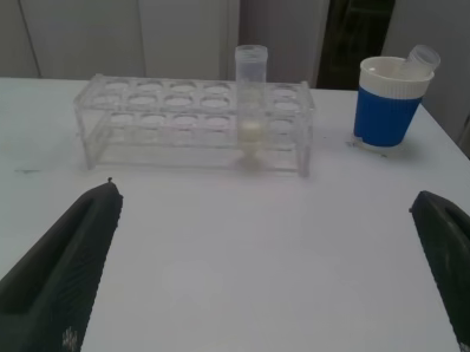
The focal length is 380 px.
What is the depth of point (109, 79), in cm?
42.5
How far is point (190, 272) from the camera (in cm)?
30.5
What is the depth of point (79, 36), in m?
1.296
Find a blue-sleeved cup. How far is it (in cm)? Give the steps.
Position in the image: (391, 88)
Opposite edges: (362, 145), (402, 58)
Size in pixels = sqrt((402 - 362)^2 + (145 - 58)^2) = 96 px
Physical size: about 10.7 cm
Distance from the camera = focal length * physical size / size in pixels = 380 * 10.7 / 96 = 42.4 cm
